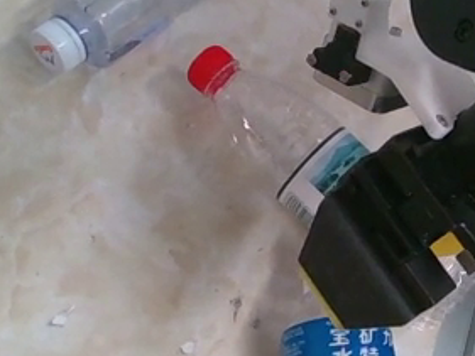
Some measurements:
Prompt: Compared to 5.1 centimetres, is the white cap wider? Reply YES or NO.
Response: NO

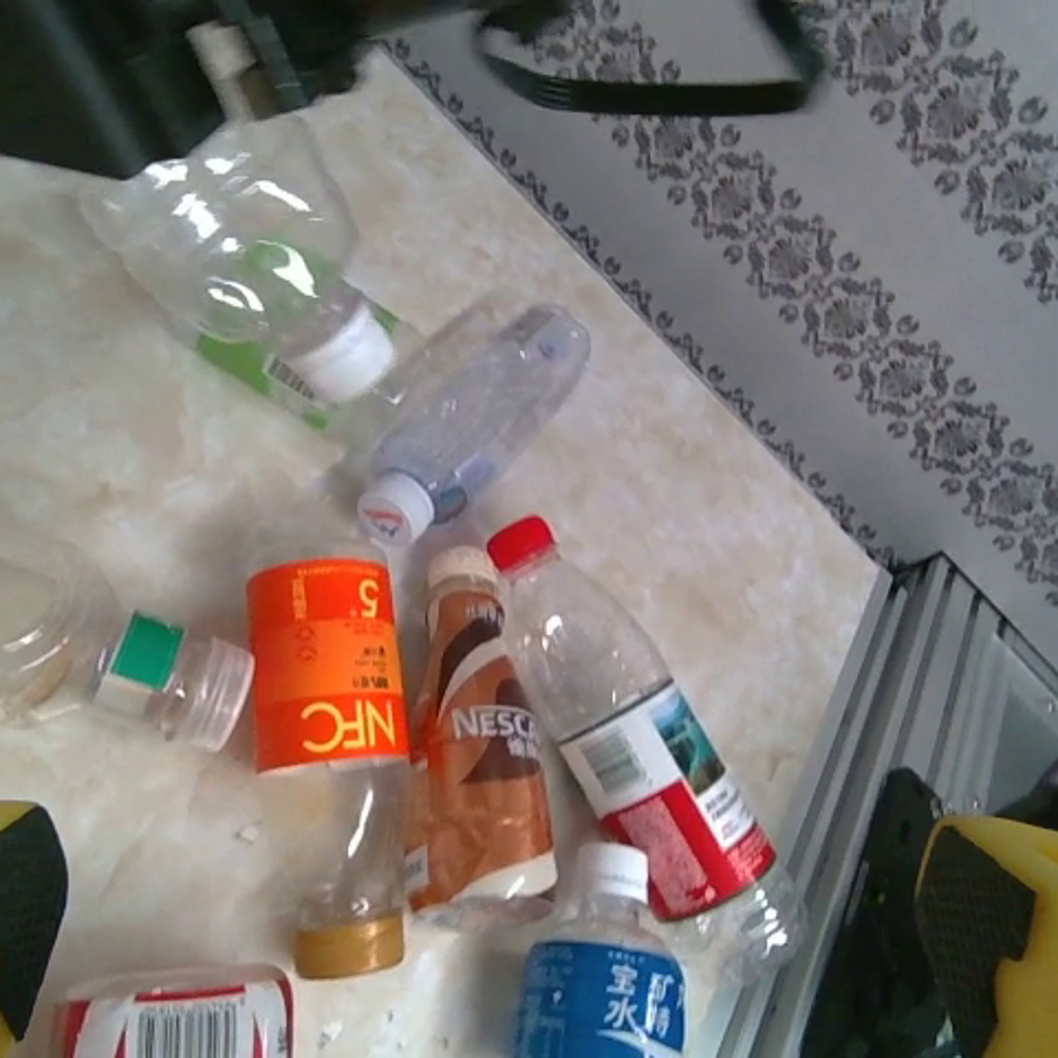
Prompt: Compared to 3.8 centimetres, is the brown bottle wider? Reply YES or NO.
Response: YES

